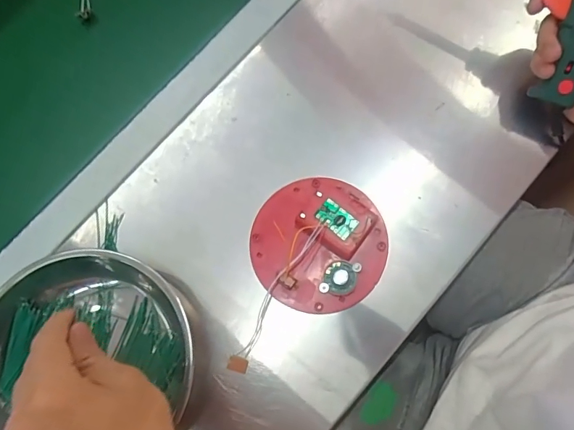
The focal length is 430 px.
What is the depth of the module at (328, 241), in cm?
38.8
